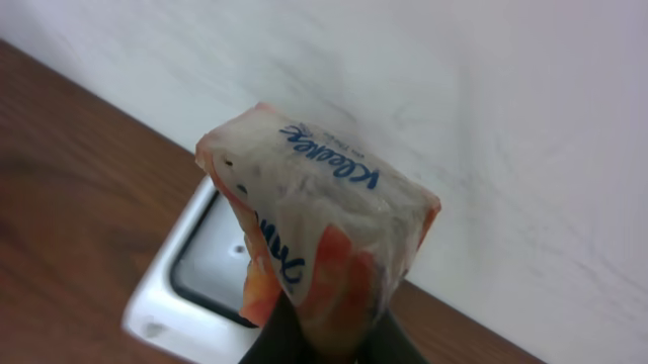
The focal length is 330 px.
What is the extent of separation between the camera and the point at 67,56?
28.2 centimetres

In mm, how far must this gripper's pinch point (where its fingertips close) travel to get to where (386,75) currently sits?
151

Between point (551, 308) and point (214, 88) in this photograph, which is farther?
point (551, 308)

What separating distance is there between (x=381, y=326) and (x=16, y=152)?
31.9 centimetres

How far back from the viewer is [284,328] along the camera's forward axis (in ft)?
0.216

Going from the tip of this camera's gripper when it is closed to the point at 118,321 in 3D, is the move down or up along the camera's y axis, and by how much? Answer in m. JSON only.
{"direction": "down", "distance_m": 0.065}

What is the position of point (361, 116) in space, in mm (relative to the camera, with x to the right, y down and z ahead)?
(28, -44, 227)

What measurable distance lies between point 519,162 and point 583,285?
14.9cm

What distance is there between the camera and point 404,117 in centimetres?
21.7

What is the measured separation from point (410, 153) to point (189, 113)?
0.188 meters

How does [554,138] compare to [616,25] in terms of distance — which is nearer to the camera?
[616,25]

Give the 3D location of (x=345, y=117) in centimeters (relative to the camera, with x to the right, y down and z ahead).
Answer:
(1.7, -4.4, 23.2)

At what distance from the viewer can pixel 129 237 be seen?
0.856 feet

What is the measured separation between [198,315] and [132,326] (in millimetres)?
50

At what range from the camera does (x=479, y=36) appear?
0.171m

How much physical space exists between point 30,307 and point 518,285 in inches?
15.17

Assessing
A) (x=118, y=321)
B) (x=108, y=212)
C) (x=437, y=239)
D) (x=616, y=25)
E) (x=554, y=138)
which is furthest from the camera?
(x=437, y=239)

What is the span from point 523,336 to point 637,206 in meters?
0.222

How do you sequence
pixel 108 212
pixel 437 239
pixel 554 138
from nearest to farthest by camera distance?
pixel 554 138 → pixel 108 212 → pixel 437 239

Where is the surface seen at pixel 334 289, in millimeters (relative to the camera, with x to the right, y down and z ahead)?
(3, 22, 67)

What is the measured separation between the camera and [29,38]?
11.08 inches

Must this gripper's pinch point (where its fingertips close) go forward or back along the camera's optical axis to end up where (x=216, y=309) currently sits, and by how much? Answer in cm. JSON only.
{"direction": "forward", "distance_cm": 10.8}

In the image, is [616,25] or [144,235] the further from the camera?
[144,235]

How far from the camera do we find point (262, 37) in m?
0.210

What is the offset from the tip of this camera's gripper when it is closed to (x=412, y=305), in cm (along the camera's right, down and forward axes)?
(9.8, 9.9, 25.4)

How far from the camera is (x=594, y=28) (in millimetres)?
154

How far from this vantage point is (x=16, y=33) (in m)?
0.283
